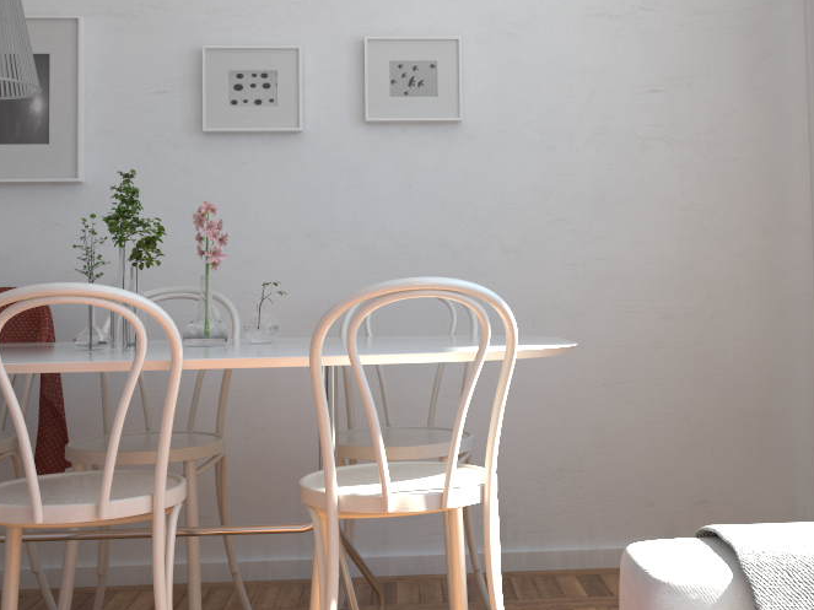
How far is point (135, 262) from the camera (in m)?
2.34
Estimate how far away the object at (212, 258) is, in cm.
260.5
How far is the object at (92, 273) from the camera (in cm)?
247.1
